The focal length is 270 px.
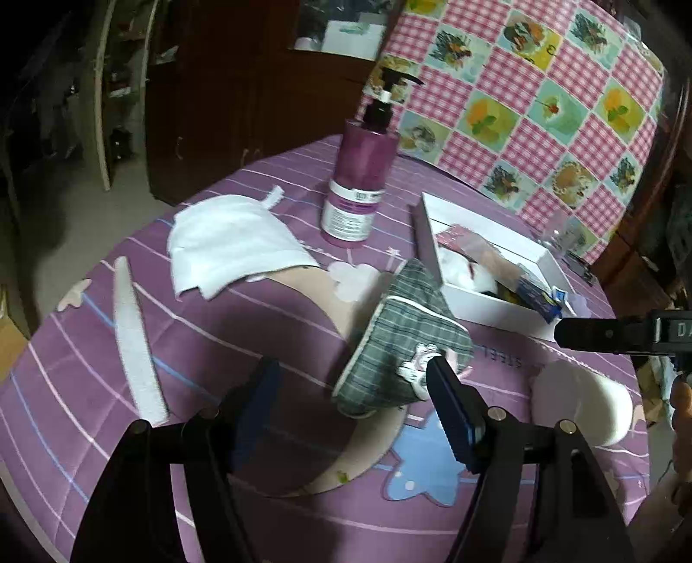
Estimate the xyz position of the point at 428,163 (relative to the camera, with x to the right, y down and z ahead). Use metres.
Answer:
(0.189, -0.313, 0.586)

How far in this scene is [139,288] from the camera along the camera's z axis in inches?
7.19

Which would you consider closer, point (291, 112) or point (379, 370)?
point (379, 370)

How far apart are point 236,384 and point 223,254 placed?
4.41 inches

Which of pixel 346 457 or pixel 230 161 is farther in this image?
pixel 230 161

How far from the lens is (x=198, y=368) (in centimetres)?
15.8

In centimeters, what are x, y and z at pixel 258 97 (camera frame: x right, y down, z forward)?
(-28.7, -59.1, 61.9)

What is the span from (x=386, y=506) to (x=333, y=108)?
775 mm

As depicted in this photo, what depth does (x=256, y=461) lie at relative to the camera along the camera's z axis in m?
0.129

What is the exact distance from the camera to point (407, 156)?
59.1cm

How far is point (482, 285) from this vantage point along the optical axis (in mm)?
251

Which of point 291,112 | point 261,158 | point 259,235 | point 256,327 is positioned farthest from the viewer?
point 261,158

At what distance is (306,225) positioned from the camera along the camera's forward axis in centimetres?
29.9

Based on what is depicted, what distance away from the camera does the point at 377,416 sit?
170mm

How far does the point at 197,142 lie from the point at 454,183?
0.939 metres

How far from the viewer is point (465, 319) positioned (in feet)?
0.837

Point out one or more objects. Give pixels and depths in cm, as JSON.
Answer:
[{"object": "plaid pouch", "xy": [401, 341], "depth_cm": 16.9}, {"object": "white box", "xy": [488, 303], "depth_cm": 23.4}]

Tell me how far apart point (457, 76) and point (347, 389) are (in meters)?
0.631
